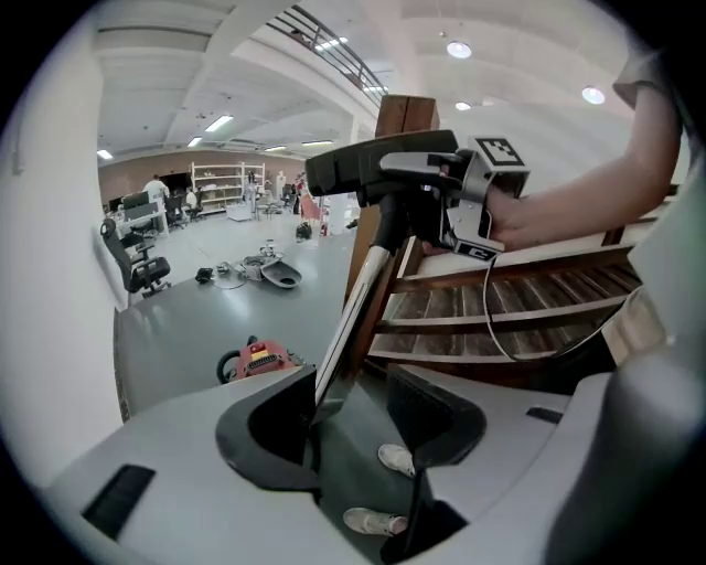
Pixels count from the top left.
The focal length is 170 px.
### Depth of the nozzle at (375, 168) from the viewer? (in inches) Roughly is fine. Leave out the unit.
8

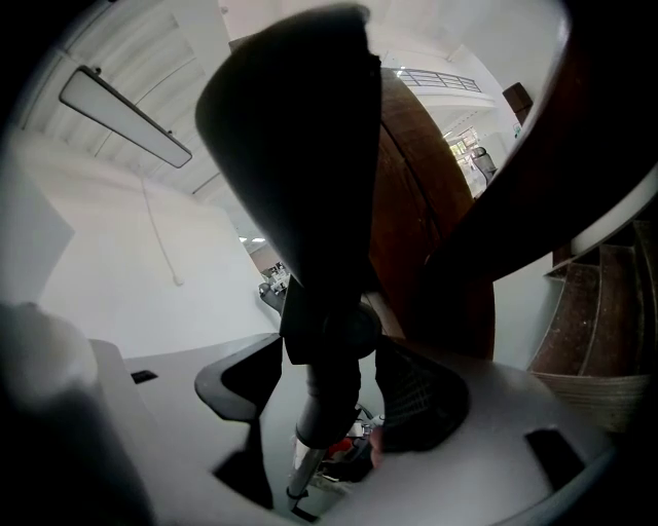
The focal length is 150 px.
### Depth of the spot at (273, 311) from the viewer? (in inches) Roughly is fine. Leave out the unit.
106

